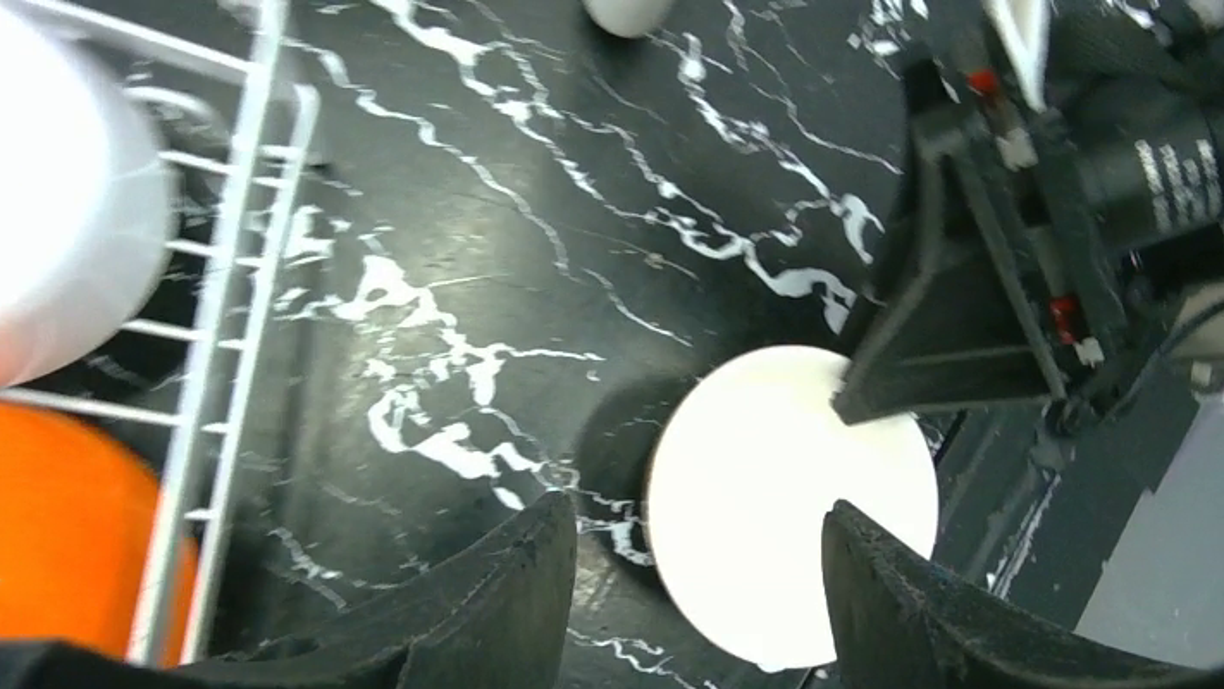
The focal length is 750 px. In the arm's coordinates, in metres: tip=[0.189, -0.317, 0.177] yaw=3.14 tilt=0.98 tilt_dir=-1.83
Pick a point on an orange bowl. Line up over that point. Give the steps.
Orange bowl: pixel (61, 517)
Spot straight below the gripper: (561, 487)
Error right in the picture ≈ -0.136 m
Error up in the picture ≈ -0.004 m
Picture right, in the arm's axes = (cos(yaw), sin(yaw)) = (cos(3.14), sin(3.14)) = (-1.000, 0.002)
Picture up, in the arm's axes = (-sin(yaw), cos(yaw)) = (-0.002, -1.000)
Move = error right × picture right + error up × picture up = -0.136 × (-1.000, 0.002) + (-0.004) × (-0.002, -1.000) = (0.136, 0.004) m
Target = tip + move = (0.189, -0.317) + (0.136, 0.004) = (0.325, -0.313) m
Length of the move = √(0.136² + 0.004²) = 0.136 m
Lined up to begin with (within 0.02 m)? 0.136 ≥ 0.02, so no
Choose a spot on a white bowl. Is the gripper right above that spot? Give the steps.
White bowl: pixel (61, 207)
Spot straight below the gripper: (561, 487)
Error right in the picture ≈ -0.135 m
Error up in the picture ≈ 0.070 m
Picture right, in the arm's axes = (cos(yaw), sin(yaw)) = (cos(3.14), sin(3.14)) = (-1.000, 0.002)
Picture up, in the arm's axes = (-sin(yaw), cos(yaw)) = (-0.002, -1.000)
Move = error right × picture right + error up × picture up = -0.135 × (-1.000, 0.002) + 0.070 × (-0.002, -1.000) = (0.135, -0.070) m
Target = tip + move = (0.189, -0.317) + (0.135, -0.070) = (0.324, -0.387) m
Length of the move = √(0.135² + (-0.070)²) = 0.152 m
Lined up (within 0.02 m)? 0.152 ≥ 0.02, so no
